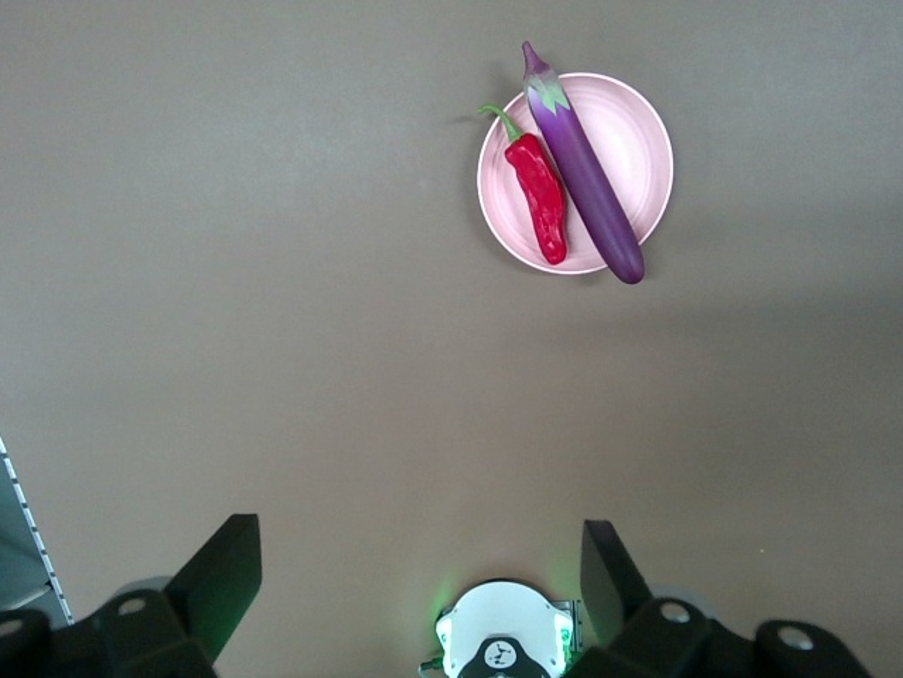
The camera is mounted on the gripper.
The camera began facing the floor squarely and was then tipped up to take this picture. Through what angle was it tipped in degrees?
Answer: 17
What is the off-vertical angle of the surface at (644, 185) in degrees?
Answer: 66
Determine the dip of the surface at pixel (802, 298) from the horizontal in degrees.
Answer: 0
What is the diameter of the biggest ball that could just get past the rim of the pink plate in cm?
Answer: 18.7
